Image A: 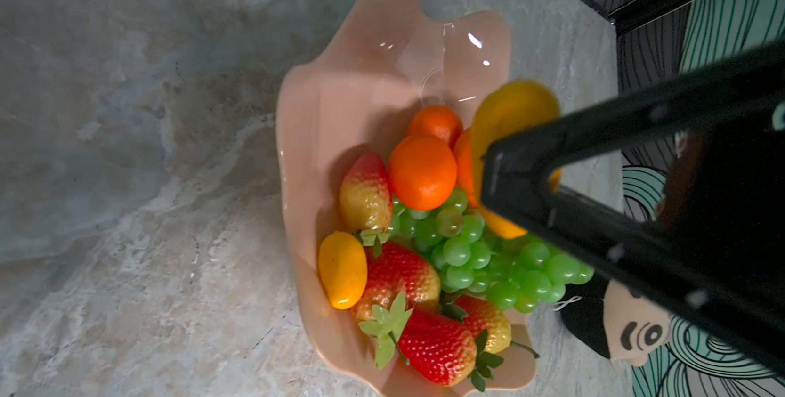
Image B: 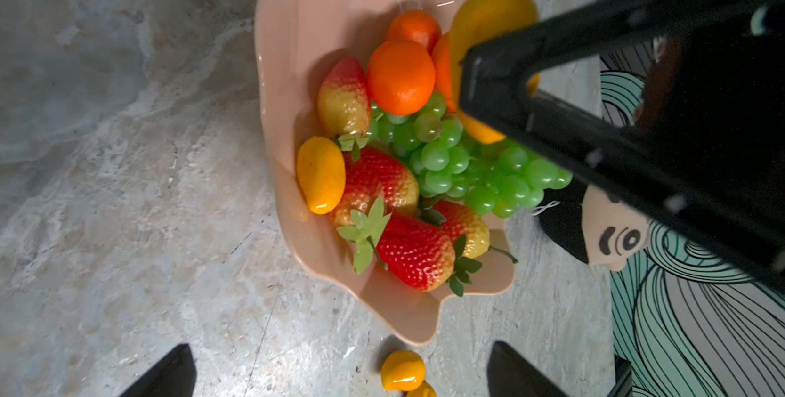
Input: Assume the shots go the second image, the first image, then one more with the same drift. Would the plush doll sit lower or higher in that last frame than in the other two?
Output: lower
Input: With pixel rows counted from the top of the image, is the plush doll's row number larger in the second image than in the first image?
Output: no
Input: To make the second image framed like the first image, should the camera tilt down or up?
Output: up
